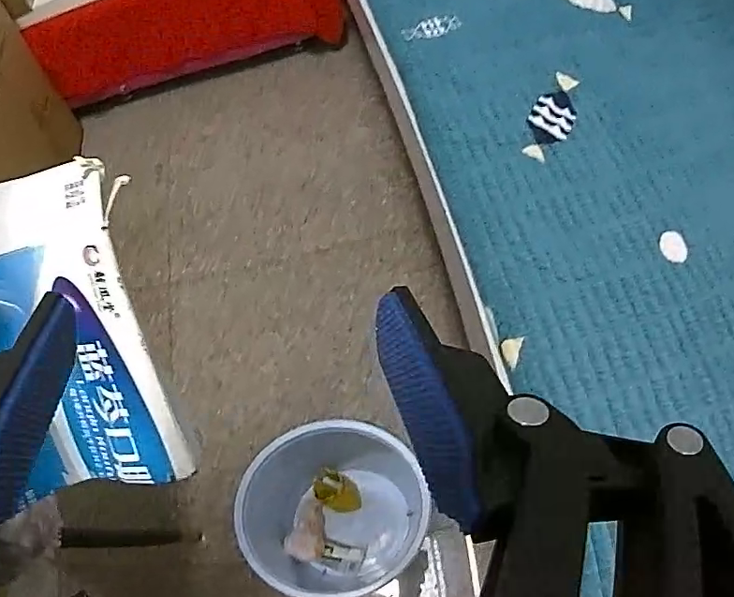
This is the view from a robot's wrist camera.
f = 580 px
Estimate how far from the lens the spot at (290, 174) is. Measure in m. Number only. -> 1.280
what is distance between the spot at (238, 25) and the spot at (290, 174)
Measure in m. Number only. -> 0.405
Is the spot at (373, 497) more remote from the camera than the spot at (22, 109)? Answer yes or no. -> No
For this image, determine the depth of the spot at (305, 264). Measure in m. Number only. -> 1.171
